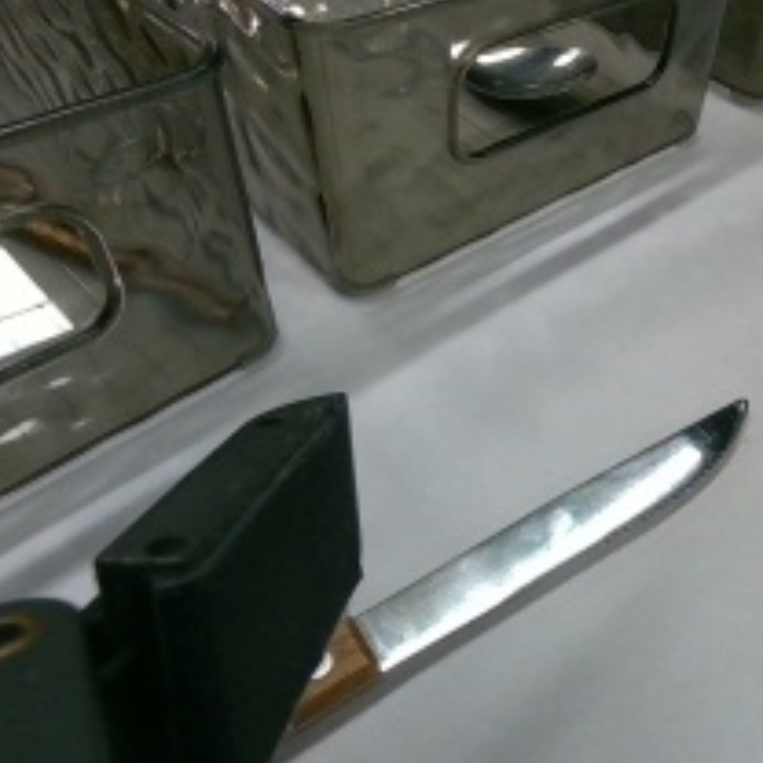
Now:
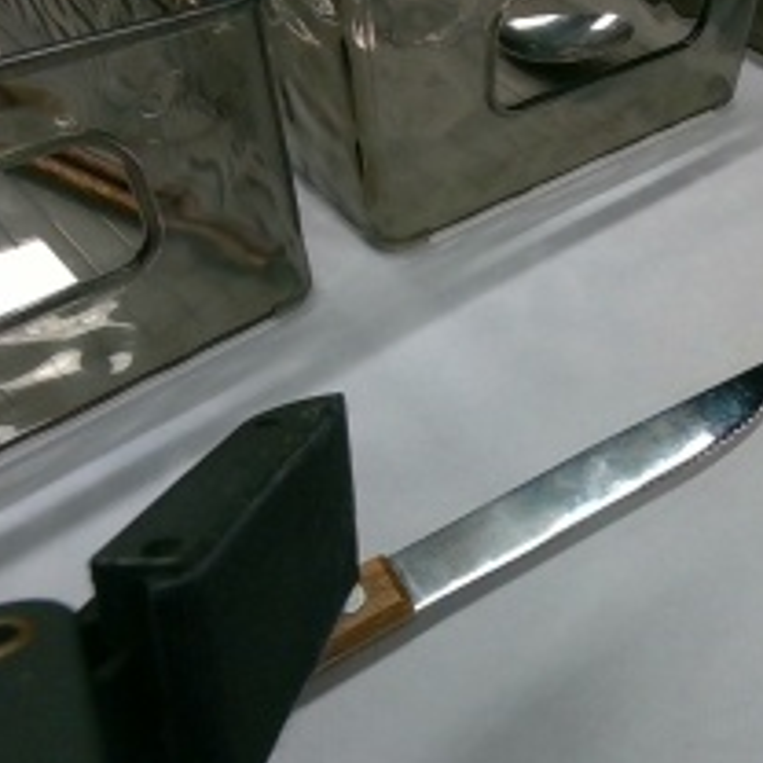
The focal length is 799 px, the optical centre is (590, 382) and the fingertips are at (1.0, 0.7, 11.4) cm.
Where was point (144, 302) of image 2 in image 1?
[110, 359]
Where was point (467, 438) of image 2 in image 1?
[433, 491]
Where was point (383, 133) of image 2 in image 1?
[346, 184]
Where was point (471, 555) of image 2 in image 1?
[437, 613]
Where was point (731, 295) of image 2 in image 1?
[695, 335]
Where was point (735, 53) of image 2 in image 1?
[698, 88]
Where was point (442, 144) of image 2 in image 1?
[406, 191]
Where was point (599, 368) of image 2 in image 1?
[565, 414]
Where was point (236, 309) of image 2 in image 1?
[201, 362]
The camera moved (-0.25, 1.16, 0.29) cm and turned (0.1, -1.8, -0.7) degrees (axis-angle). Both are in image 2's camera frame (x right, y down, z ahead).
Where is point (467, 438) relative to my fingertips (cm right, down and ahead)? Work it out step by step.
Same point in image 1: (433, 491)
Lens distortion: small
Without the rotation = (433, 491) rotated by (-0.1, 1.8, 0.7) degrees = (458, 490)
Disparity in y = 490 - 438 = 52 px
Pixels from centre = 490 - 382 = 108 px
Depth = (focal length * move down - pixels from centre * move ahead) / disparity = (799 * 1.16 - 108 * 0.29) / 52 = (926.84 - 31.32) / 52 = 895.52 / 52 = 17.2 cm
Right of the camera = (x - centre x) * depth / focal length = (467 - 590) * 17.2 / 799 = -2.6 cm
Down from the camera = (y - centre y) * depth / focal length = (438 - 382) * 17.2 / 799 = 1.2 cm
From the fingertips = (right, down, depth) - fingertips = (-2.6, 1.2, 17.2) - (1.0, 0.7, 11.4) = (-3.6, 0.5, 5.8) cm
Is that point where the fingertips would close? no
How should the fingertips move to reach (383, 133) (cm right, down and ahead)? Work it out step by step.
Same point in image 1: (346, 184)
Lens distortion: small
Without the rotation = (346, 184) rotated by (-0.1, 1.8, 0.7) degrees = (376, 184)
Disparity in y = 184 - 133 = 51 px
Pixels from centre = 184 - 382 = -198 px
Depth = (focal length * move down - pixels from centre * move ahead) / disparity = (799 * 1.16 - (-198) * 0.29) / 51 = (926.84 - (-57.42)) / 51 = 984.26 / 51 = 19.3 cm
Right of the camera = (x - centre x) * depth / focal length = (383 - 590) * 19.3 / 799 = -5.0 cm
Down from the camera = (y - centre y) * depth / focal length = (133 - 382) * 19.3 / 799 = -6.0 cm
From the fingertips = (right, down, depth) - fingertips = (-5.0, -6.0, 19.3) - (1.0, 0.7, 11.4) = (-6.0, -6.7, 7.9) cm
Is that point where the fingertips would close? no
